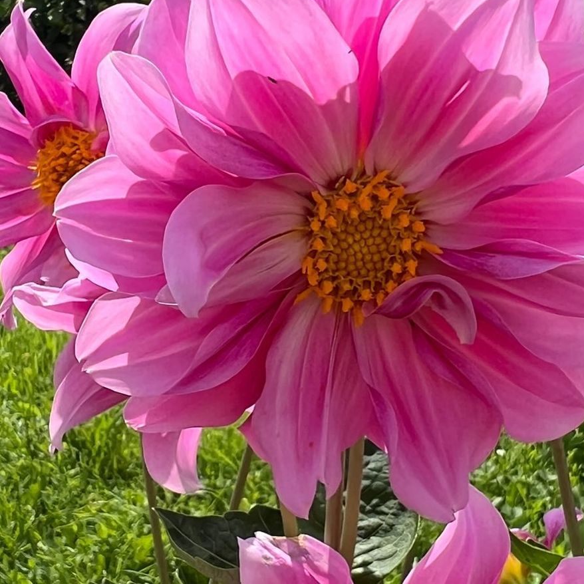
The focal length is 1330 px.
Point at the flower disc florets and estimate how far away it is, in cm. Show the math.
Pixel: (362, 242)
Opposite edges: (328, 311), (392, 180)
Apparent span = √((392 − 328)² + (311 − 180)²) = 146 px
Real span ≈ 3.7 cm
Depth = focal length × real span / apparent span = 1330 × 3.7 / 146 = 33.7 cm
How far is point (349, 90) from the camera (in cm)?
30.7
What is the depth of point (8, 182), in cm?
45.7
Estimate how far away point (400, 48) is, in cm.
29.9
